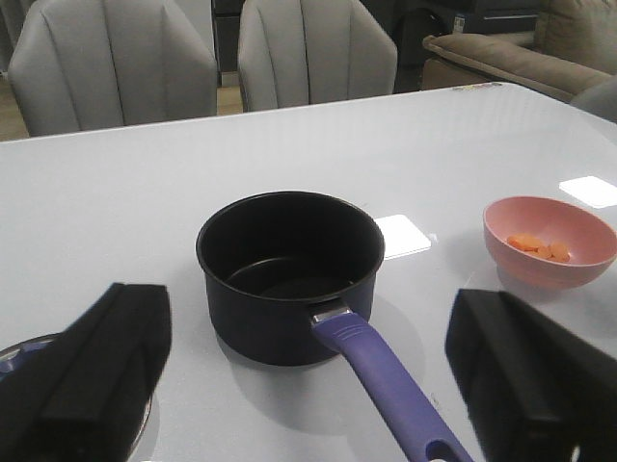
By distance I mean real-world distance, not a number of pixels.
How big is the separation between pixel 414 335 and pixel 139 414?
0.396 meters

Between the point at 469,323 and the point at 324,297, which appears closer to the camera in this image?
the point at 469,323

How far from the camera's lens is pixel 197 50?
1198 mm

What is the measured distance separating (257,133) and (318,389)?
0.548m

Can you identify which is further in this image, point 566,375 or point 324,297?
point 324,297

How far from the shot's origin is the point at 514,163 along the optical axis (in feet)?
2.534

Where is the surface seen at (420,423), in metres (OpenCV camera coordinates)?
(0.061, 0.117, 0.259)

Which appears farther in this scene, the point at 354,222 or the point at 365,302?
the point at 354,222

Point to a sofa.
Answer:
(502,58)

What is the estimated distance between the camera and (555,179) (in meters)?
0.727

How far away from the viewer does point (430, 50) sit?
1.869m

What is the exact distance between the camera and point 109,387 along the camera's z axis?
2.85 inches

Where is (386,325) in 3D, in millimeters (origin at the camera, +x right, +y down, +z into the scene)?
(74, 112, 457)

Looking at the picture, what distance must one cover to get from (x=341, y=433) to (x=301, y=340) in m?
0.076

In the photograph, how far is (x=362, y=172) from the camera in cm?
73.2

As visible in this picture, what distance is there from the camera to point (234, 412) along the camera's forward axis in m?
0.377

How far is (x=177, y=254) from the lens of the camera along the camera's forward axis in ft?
1.784

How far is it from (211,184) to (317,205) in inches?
10.09
